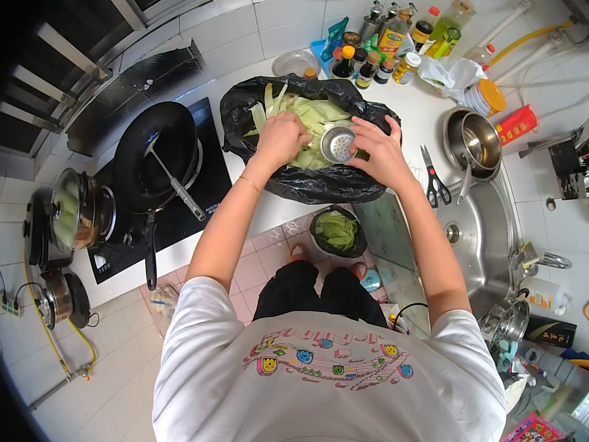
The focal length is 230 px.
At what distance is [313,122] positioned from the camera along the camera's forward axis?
19.20 inches

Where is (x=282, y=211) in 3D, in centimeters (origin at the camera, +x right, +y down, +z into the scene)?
(-3.3, -2.4, 61.1)

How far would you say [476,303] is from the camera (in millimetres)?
697

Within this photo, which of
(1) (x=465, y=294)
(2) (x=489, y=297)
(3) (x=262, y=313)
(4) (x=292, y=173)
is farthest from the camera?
(2) (x=489, y=297)

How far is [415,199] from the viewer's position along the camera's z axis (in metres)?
0.343

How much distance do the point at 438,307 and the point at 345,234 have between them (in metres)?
0.799

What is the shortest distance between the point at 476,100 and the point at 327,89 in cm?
53.7

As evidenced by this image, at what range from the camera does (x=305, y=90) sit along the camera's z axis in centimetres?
44.7

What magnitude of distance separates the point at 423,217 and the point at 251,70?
67.7 centimetres

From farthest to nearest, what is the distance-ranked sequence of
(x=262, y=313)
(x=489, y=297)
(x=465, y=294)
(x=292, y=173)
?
(x=489, y=297)
(x=262, y=313)
(x=292, y=173)
(x=465, y=294)

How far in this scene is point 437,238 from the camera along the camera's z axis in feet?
1.075

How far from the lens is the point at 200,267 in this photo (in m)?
0.323

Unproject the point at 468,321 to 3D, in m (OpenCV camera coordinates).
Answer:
(0.246, 0.145, 0.228)

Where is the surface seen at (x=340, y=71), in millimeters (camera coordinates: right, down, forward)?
(108, -393, 489)

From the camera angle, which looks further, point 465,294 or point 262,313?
point 262,313

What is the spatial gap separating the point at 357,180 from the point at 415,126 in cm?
37.4

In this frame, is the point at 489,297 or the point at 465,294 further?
the point at 489,297

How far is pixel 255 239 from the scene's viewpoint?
1.365 metres

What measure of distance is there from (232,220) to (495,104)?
0.849m

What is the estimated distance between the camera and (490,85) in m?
0.428

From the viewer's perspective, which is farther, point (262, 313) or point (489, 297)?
point (489, 297)

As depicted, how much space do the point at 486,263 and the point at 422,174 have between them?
0.590 metres

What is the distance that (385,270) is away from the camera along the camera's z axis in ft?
4.121
